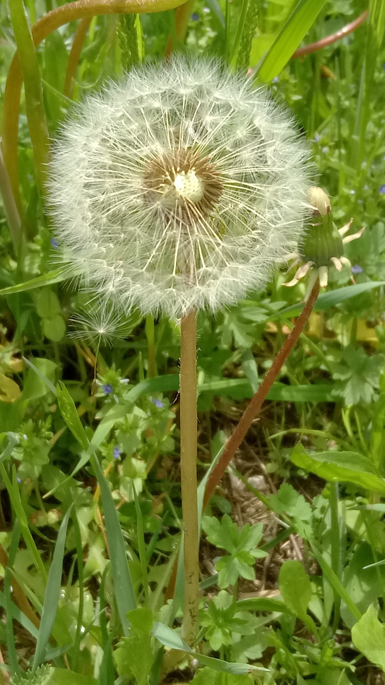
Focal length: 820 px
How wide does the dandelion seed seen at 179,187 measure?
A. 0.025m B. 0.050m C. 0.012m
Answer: B. 0.050m
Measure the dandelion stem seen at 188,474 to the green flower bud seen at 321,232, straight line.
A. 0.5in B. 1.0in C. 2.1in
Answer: C. 2.1in
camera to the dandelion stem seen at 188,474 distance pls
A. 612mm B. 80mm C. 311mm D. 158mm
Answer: D. 158mm
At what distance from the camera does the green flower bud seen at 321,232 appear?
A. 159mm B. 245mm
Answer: A. 159mm
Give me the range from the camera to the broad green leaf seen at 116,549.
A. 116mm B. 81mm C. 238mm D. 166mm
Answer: D. 166mm
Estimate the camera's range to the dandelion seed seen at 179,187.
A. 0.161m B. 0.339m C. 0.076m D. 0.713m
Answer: A. 0.161m
